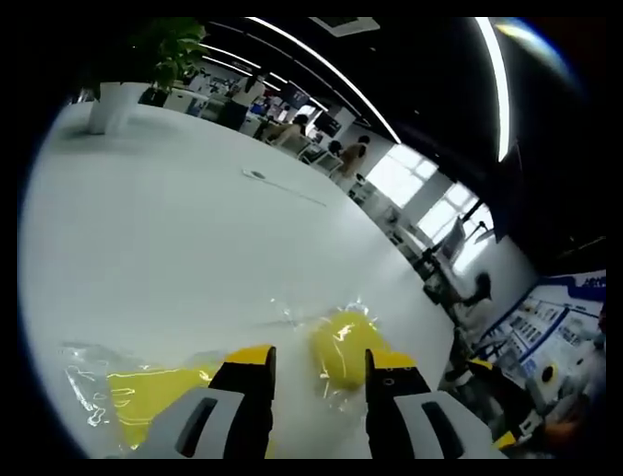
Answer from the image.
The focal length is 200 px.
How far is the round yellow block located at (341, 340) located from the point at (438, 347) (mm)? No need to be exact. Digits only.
383
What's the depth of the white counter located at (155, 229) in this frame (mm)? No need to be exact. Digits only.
152
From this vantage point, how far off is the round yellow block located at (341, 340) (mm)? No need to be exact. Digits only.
160
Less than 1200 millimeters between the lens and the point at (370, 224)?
yes
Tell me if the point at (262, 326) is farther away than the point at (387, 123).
no
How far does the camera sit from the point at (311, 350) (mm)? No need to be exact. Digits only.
182
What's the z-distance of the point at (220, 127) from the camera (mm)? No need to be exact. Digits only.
630
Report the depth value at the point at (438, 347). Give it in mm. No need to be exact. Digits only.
385
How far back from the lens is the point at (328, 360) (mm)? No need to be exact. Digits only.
154
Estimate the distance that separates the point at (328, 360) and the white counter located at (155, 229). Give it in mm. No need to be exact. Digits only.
220
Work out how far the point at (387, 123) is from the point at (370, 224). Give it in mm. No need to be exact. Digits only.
4786
